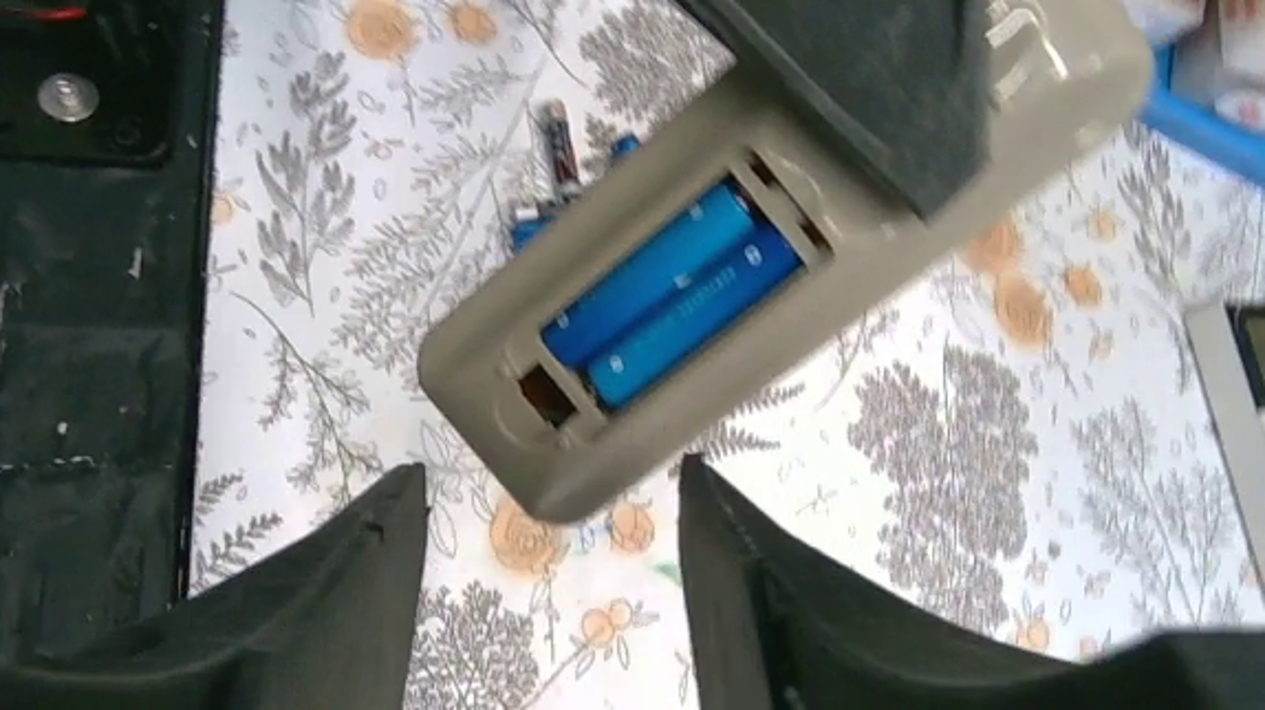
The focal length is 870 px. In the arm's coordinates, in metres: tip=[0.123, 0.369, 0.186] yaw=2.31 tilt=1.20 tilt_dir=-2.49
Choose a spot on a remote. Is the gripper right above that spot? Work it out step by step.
Remote: pixel (781, 252)
Spot straight below the gripper: (535, 498)
Error right in the image ≈ 0.035 m
Error up in the image ≈ 0.037 m
Image right, in the arm's axes = (cos(yaw), sin(yaw)) = (cos(2.31), sin(2.31)) = (-0.674, 0.739)
Image up, in the arm's axes = (-sin(yaw), cos(yaw)) = (-0.739, -0.674)
Move = error right × image right + error up × image up = 0.035 × (-0.674, 0.739) + 0.037 × (-0.739, -0.674) = (-0.051, 0.001) m
New position = tip + move = (0.123, 0.369) + (-0.051, 0.001) = (0.072, 0.370) m
Length of the move = √((-0.051)² + 0.001²) = 0.051 m
Lined up (within 0.02 m)? 0.051 ≥ 0.02, so no
